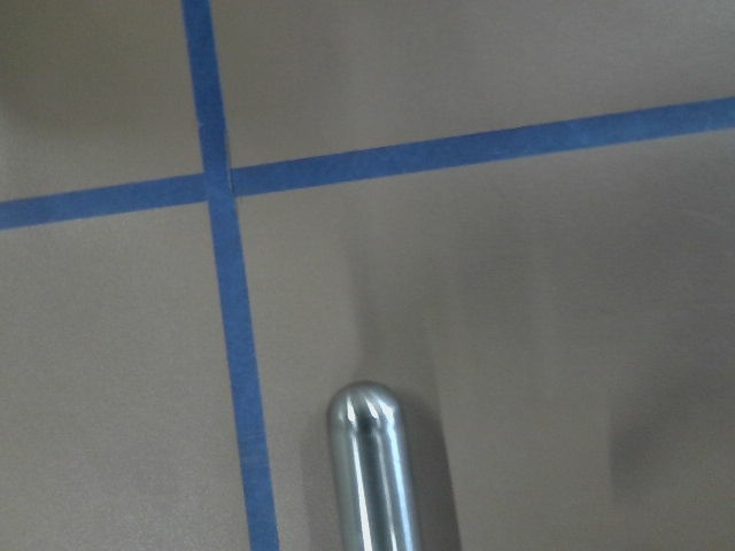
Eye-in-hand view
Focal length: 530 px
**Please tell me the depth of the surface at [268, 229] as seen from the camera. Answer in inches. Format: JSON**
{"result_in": 7.0}

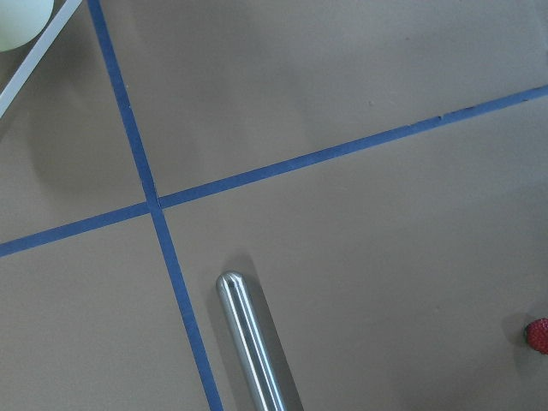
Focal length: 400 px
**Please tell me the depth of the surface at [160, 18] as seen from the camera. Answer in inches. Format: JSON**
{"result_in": 13.3}

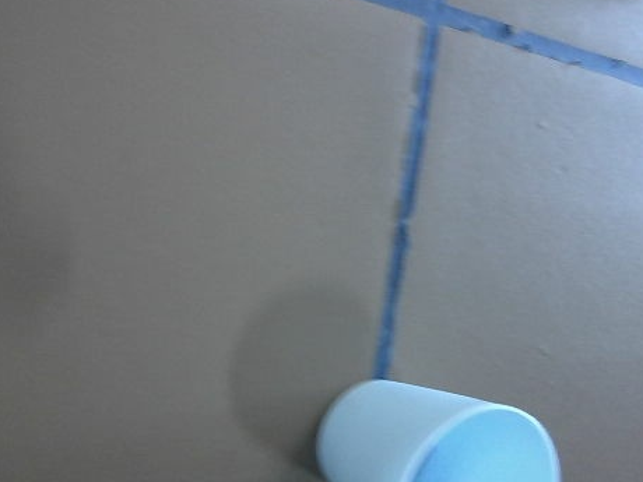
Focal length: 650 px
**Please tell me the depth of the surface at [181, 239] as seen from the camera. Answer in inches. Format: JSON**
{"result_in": 10.5}

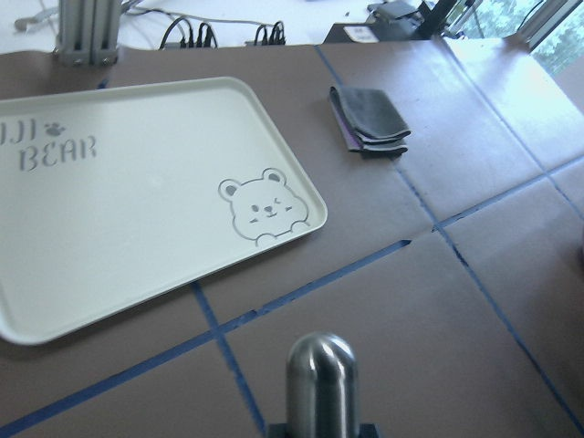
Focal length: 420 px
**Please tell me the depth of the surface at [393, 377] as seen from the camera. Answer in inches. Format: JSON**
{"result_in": 19.1}

